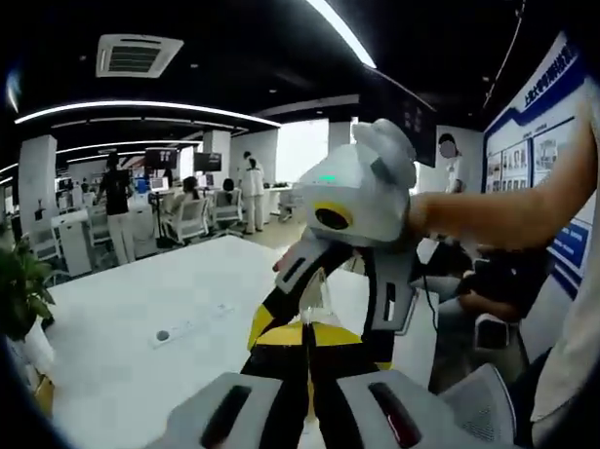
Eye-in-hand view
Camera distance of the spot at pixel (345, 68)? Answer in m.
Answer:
2.58
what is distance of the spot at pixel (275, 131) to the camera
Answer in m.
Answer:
5.77
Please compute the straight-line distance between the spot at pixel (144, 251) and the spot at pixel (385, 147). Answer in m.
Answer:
3.28
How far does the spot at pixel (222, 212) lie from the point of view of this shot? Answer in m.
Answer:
3.19
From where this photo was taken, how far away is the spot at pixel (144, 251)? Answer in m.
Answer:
2.38
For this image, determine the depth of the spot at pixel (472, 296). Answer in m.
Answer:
0.75
